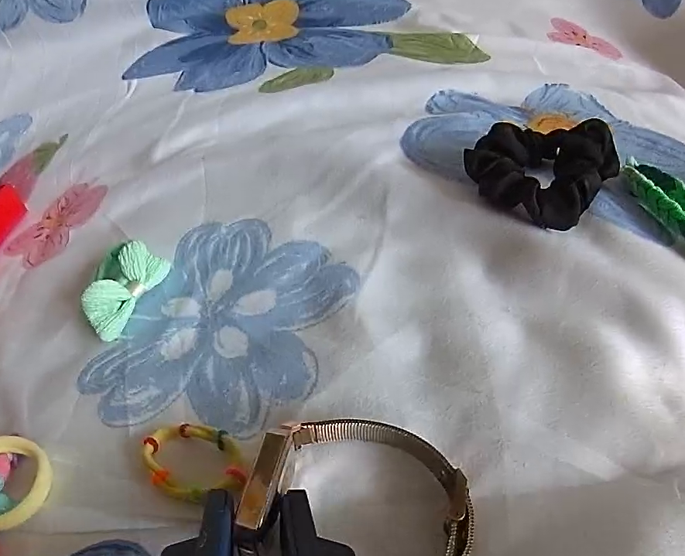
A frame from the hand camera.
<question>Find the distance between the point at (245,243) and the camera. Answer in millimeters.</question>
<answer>~204 mm</answer>
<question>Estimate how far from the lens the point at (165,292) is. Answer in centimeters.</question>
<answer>~19.1 cm</answer>
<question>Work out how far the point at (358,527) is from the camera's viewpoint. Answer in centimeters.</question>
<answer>~11.0 cm</answer>
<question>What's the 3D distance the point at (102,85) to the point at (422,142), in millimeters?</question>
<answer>~360 mm</answer>
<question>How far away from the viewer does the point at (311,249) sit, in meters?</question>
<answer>~0.195 m</answer>
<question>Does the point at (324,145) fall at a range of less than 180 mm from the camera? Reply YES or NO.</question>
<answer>NO</answer>
